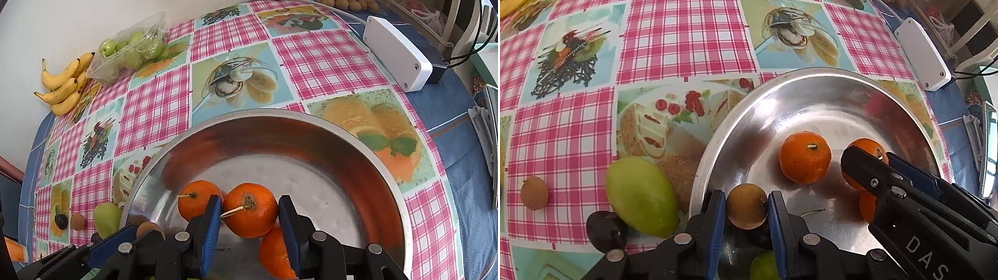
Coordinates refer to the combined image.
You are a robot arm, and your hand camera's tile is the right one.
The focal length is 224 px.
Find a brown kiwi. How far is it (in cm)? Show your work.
Position in the image: (746, 206)
Endpoints: (746, 183), (746, 230)
Apparent size = 230 - 183 = 47 px
Real size ≈ 2.7 cm
Depth = focal length · real size / apparent size = 224 · 2.7 / 47 = 12.9 cm
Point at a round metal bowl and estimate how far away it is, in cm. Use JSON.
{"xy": [740, 133], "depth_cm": 14.1}
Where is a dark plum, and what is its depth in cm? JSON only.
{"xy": [605, 229], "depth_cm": 10.7}
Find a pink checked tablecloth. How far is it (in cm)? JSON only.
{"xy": [681, 38], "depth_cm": 19.0}
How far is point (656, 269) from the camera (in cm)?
6.0
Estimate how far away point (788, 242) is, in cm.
7.9
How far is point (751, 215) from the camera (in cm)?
11.8
